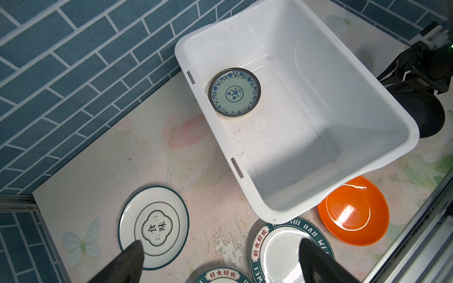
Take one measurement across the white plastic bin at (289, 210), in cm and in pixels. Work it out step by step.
Real size ≈ 31.7 cm
Edges: (216, 139), (360, 61)
Size in pixels = √((360 − 216)² + (139 − 61)²) = 164 px
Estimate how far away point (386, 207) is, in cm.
35.9
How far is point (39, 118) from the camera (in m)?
0.36
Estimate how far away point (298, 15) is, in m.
0.37
